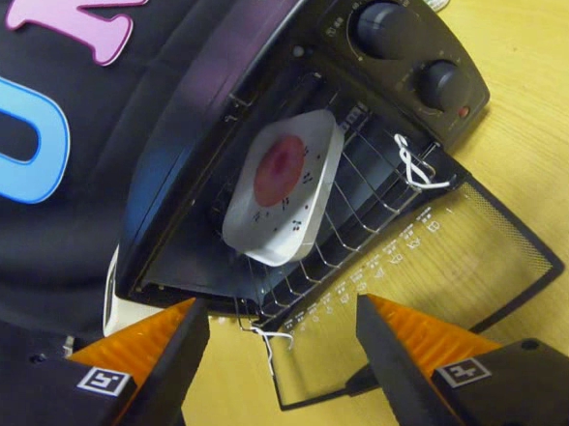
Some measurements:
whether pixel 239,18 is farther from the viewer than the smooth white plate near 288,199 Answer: nope
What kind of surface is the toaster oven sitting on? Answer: It's on a light, yellowish wood-look tabletop.
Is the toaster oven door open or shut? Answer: The toaster oven door is open.
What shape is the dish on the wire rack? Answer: Rectangular with rounded corners
